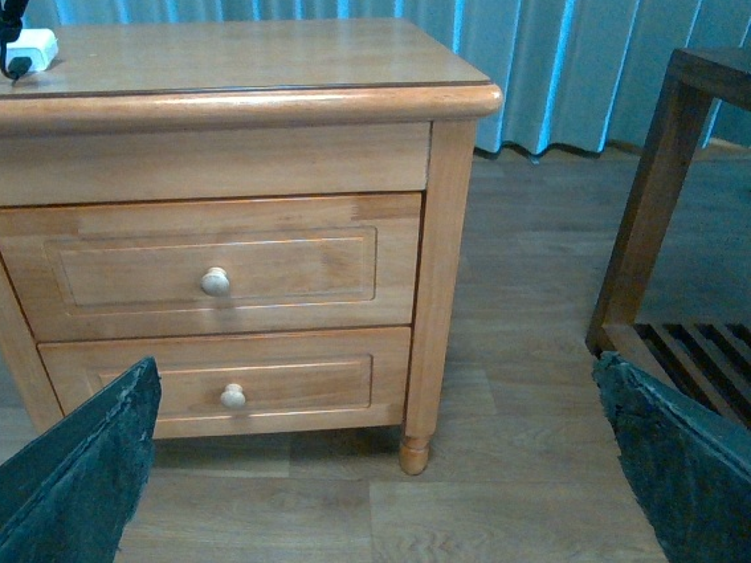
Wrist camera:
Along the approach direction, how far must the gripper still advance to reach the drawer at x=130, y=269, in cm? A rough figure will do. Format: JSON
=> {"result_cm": 33}
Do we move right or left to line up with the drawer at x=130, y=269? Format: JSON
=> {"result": "left"}
